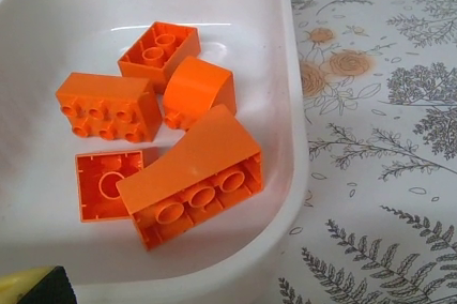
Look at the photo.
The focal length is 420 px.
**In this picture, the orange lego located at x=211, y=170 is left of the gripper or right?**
Left.

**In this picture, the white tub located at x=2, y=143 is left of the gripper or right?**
Left.

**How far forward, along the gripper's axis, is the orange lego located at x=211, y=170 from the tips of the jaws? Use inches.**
Approx. 3.5 inches.

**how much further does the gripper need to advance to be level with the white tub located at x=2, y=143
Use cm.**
Approx. 12.6 centimetres.

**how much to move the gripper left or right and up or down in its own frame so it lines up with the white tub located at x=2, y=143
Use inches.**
Left by 5.6 inches, down by 1.2 inches.

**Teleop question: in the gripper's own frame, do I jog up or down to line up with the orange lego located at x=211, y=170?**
Down.

